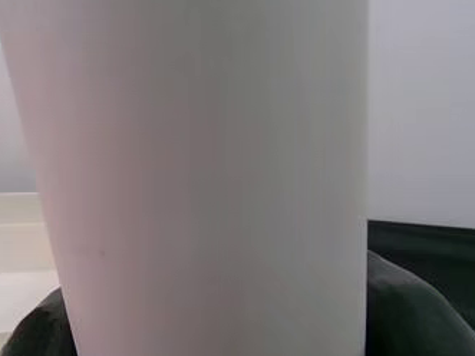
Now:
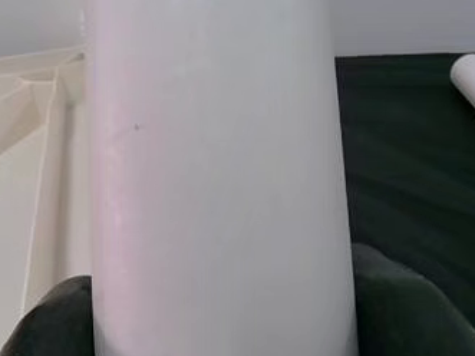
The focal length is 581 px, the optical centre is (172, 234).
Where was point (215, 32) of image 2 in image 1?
out of view
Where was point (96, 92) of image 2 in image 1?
moved
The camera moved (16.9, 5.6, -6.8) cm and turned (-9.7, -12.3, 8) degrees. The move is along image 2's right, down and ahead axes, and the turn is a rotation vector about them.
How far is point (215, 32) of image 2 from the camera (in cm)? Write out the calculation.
Same point in image 1: out of view, so can't triangulate
Estimated depth ≈ 6.7 cm
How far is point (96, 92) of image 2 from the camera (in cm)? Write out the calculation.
Same point in image 1: it moved, so can't triangulate
Estimated depth ≈ 7.1 cm
